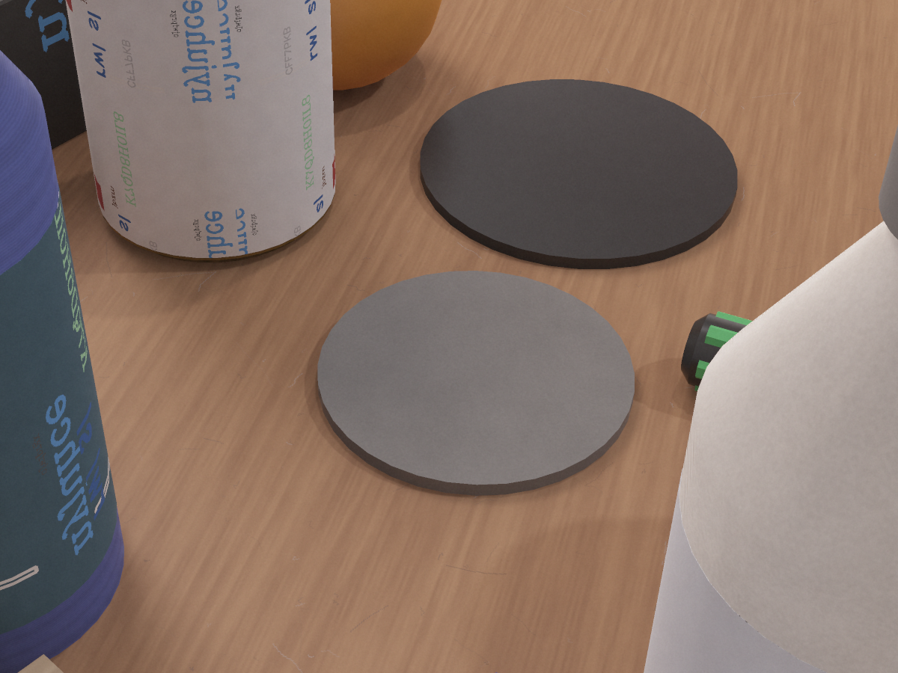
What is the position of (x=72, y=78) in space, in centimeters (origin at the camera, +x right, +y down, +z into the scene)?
(-12.3, -8.4, 47.2)

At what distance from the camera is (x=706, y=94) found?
516mm

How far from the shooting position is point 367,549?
0.353 meters

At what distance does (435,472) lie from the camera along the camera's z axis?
1.204ft

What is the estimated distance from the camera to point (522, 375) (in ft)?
1.297

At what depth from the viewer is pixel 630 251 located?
439mm

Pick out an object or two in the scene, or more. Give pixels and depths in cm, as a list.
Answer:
- coaster (475, 383): 39.3 cm

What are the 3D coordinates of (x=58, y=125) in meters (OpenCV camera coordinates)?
(-0.128, -0.069, 0.476)

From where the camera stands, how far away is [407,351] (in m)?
0.402

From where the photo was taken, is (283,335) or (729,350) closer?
(729,350)

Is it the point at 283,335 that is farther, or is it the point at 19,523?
the point at 283,335

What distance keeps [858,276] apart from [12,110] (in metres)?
0.152

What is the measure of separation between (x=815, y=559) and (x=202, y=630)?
0.589 ft

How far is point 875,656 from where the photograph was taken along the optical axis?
196mm

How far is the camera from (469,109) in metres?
0.497

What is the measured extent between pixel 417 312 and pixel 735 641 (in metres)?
0.215

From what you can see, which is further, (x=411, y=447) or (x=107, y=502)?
(x=411, y=447)

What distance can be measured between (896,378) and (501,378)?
213 mm
